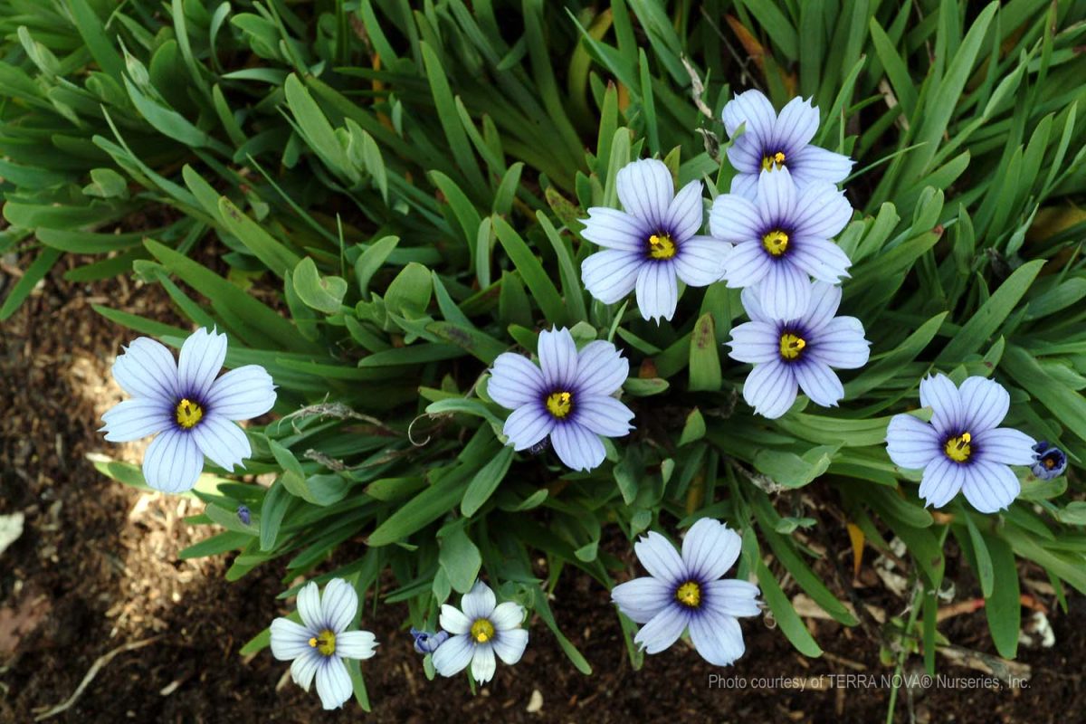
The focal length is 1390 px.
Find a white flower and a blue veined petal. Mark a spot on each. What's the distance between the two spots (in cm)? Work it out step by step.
White flower: at (322, 641), depth ~ 22.1 cm
Blue veined petal: at (242, 393), depth ~ 19.7 cm
Gap in the image plane ~ 4.1 cm
Depth gap = 22.1 - 19.7 = 2.4 cm
Total distance = sqrt(gap in the image plane**2 + depth gap**2) = sqrt(4.1**2 + 2.4**2) = 4.8 cm
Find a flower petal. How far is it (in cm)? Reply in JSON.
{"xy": [200, 362], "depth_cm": 20.0}
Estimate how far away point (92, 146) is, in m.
0.27
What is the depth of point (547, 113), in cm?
27.5
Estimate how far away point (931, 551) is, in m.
0.24
